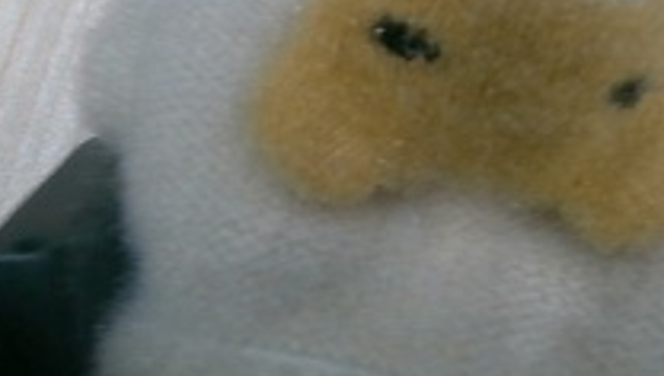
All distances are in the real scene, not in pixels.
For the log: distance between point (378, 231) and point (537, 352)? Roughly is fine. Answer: 21 millimetres
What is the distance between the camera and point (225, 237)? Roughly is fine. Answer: 74 millimetres
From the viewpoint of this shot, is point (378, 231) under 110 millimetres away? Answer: yes
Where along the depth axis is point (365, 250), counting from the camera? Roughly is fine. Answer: 74 millimetres
